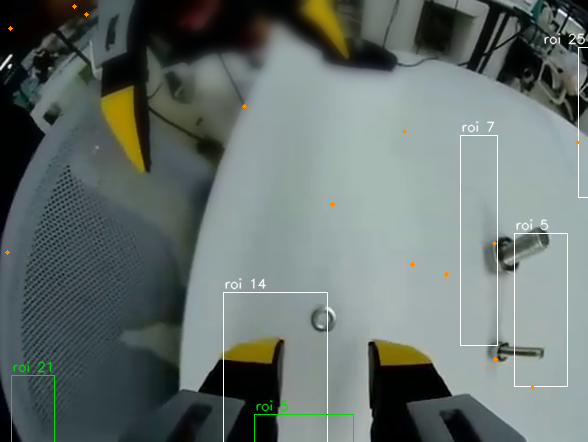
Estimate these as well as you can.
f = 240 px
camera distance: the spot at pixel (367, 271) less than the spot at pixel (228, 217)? Yes.
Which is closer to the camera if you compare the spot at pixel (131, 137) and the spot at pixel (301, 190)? Should be the spot at pixel (131, 137).
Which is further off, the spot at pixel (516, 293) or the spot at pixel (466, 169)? The spot at pixel (466, 169) is further away.
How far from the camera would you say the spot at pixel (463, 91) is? 10 in.
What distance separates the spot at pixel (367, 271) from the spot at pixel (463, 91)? Just about 13 in.
